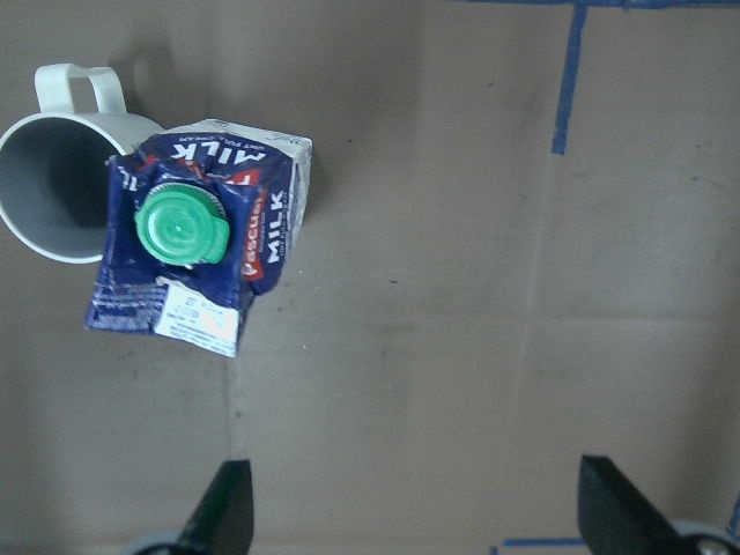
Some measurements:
How far off is pixel x=633, y=538 from whoever took this picture?
A: 5 centimeters B: 11 centimeters
=> B
Checking: how far is pixel x=131, y=361 from my camera right now?
A: 65 centimeters B: 43 centimeters
=> B
Pixel x=131, y=361 from pixel x=561, y=230, distance?
A: 55 centimeters B: 35 centimeters
=> B
